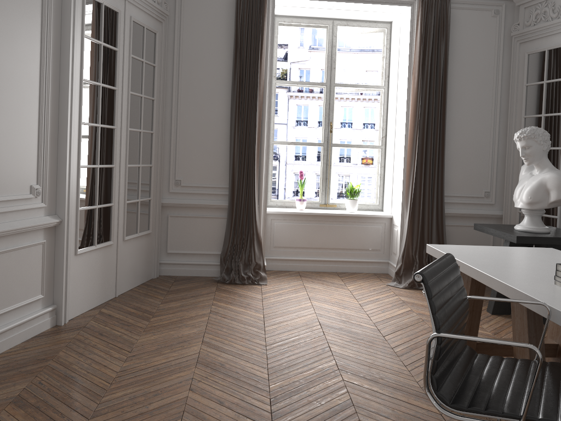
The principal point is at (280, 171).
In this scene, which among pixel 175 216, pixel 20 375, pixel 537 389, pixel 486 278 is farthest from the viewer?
pixel 175 216

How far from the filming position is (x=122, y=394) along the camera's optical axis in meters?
2.59

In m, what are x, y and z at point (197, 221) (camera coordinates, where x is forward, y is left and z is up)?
(5.19, 0.89, -0.54)

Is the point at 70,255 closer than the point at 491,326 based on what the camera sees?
Yes

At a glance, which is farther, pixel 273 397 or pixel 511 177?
pixel 511 177

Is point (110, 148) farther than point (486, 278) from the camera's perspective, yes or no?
Yes

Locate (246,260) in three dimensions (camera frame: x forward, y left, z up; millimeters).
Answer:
(5062, 352, -935)

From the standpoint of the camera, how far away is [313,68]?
28.8 ft

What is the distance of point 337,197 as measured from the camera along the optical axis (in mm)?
8848

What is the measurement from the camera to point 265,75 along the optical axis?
16.9ft

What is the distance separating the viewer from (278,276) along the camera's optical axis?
5.34m

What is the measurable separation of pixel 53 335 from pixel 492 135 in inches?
183

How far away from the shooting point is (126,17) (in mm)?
4261

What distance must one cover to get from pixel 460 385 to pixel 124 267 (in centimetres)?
342

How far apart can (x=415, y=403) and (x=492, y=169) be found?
343 cm

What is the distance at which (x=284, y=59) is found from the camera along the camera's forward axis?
28.6 feet

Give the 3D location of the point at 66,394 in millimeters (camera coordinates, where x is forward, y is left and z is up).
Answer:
(2569, 1135, -1187)

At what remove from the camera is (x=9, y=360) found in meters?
2.95

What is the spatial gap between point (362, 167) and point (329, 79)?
10.6 feet

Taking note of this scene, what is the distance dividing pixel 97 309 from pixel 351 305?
7.16ft

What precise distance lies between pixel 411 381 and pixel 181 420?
4.50 feet

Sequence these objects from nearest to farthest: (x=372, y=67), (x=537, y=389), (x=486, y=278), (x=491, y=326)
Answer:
(x=537, y=389)
(x=486, y=278)
(x=491, y=326)
(x=372, y=67)

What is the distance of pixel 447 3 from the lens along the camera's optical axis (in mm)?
5182
